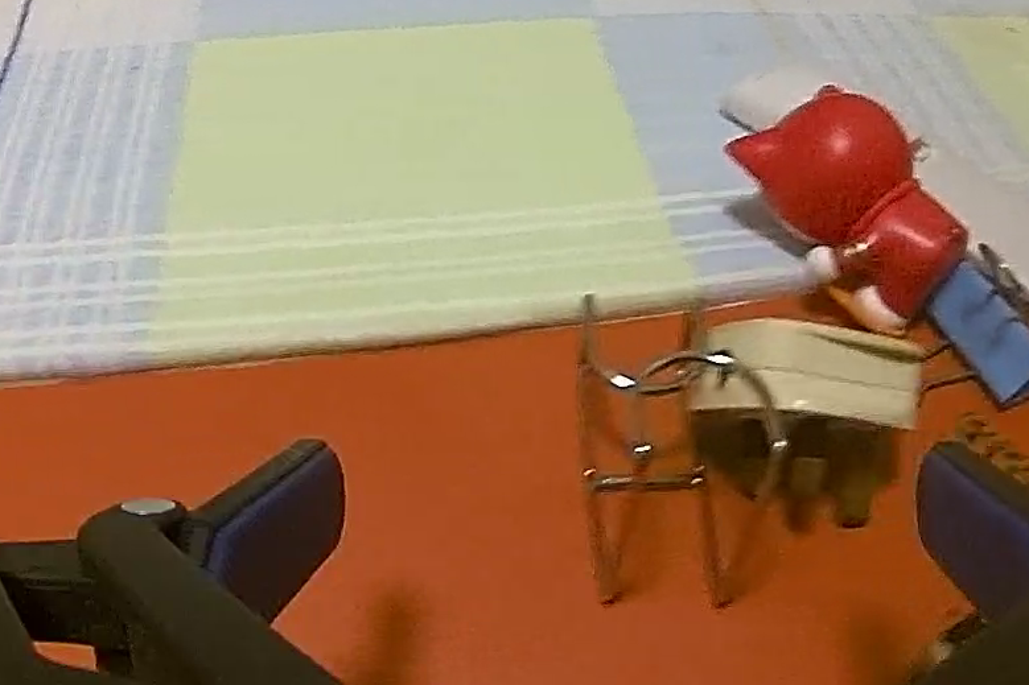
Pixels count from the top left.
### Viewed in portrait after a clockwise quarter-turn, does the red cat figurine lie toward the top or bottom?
Bottom.

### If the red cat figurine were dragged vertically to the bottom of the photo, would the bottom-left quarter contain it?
No.

